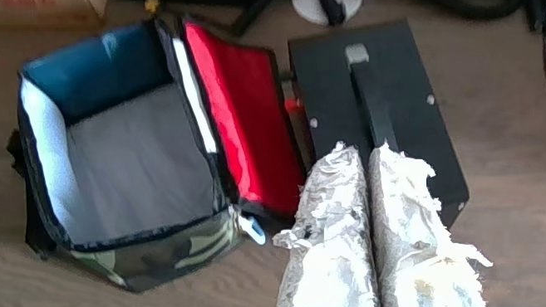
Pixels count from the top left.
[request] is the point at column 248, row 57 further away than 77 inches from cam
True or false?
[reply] False.
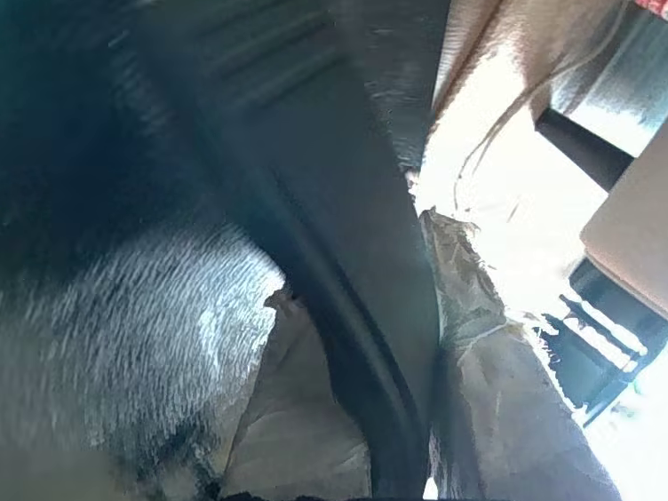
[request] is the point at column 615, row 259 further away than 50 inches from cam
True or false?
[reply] False.
